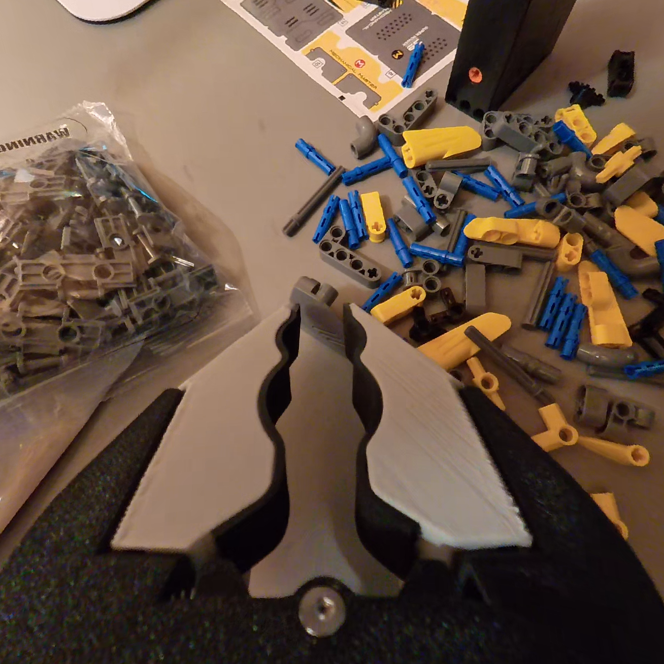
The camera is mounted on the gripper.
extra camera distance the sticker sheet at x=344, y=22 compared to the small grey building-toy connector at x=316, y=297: 7.5cm
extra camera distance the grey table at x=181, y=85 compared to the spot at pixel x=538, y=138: 3.6cm
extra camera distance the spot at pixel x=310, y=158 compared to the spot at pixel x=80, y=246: 4.4cm
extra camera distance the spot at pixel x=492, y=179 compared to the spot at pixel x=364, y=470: 11.6cm
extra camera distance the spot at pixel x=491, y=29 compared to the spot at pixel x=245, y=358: 6.4cm
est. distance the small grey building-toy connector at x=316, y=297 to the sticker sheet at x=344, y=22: 17.3cm
